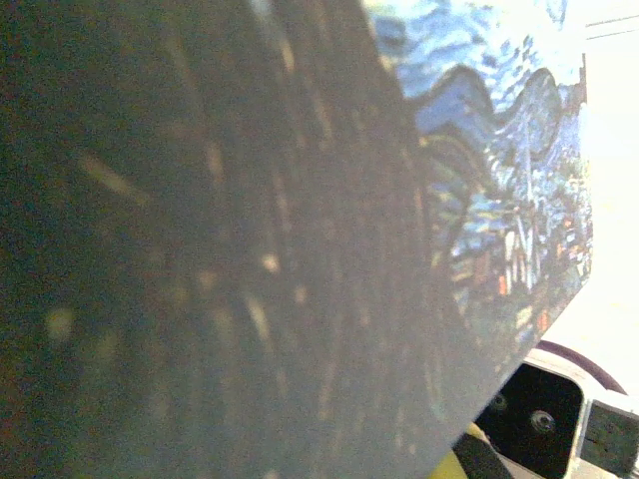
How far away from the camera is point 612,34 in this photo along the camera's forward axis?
57.9 cm

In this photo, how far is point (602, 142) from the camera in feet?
1.896

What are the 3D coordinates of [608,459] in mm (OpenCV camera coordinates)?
(111, 83, 148)

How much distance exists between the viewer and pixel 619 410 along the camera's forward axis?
0.148 m

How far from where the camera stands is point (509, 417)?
0.164 meters

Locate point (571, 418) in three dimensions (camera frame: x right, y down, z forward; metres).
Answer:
(0.099, 0.068, 0.149)

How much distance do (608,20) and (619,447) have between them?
0.658 metres

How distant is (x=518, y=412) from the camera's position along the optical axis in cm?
16.2

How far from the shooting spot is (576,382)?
150mm

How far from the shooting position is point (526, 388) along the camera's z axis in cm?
16.0

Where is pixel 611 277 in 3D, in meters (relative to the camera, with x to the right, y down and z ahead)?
(0.422, 0.053, 0.552)

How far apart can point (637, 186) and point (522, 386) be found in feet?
1.843

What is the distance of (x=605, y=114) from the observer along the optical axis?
581 millimetres

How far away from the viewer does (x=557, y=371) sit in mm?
155
